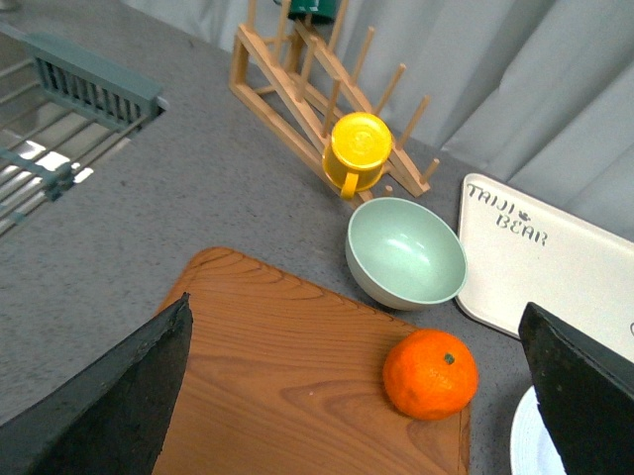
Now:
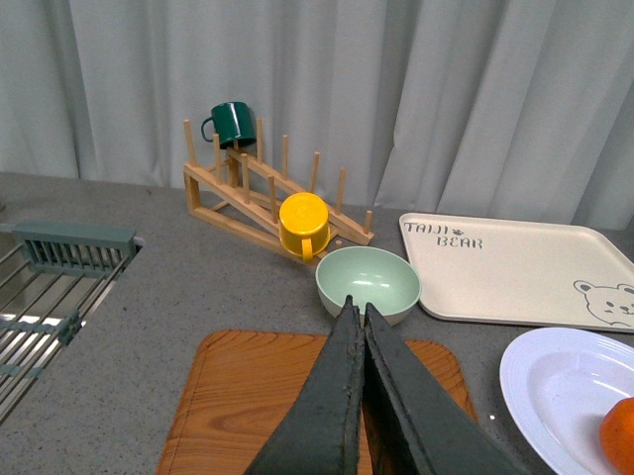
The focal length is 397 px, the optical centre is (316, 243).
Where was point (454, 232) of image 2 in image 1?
[520, 214]
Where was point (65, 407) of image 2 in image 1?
[25, 282]
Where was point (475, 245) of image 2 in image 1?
[537, 239]
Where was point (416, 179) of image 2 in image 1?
[503, 137]
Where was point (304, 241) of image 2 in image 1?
[350, 175]
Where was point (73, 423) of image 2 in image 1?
[28, 304]
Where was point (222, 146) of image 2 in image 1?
[290, 16]
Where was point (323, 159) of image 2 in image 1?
[406, 76]
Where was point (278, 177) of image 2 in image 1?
[346, 80]
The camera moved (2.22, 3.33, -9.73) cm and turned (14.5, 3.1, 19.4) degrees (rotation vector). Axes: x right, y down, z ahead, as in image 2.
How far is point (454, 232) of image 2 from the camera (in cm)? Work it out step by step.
Match in image 1: (520, 214)
Lens distortion: small
With the camera's turn undone = (520, 214) rotated by (-14.5, -3.1, -19.4) degrees = (489, 252)
Parallax in x = 489 - 454 = 35 px
Pixels from centre = 489 - 316 = 173 px
Depth = (focal length * move right - pixels from centre * move ahead) / parallax = (397 * 2.22 - 173 * (-9.73)) / 35 = (881.34 - (-1683.29)) / 35 = 2564.63 / 35 = 73.3 cm
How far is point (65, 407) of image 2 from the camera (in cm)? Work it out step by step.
Match in image 1: (25, 282)
Lens distortion: small
With the camera's turn undone = (25, 282) rotated by (-14.5, -3.1, -19.4) degrees = (13, 506)
Parallax in y = 506 - 407 = 99 px
Pixels from centre = 506 - 243 = 263 px
Depth = (focal length * move down - pixels from centre * move ahead) / parallax = (397 * 3.33 - 263 * (-9.73)) / 99 = (1322.01 - (-2558.99)) / 99 = 3881 / 99 = 39.2 cm
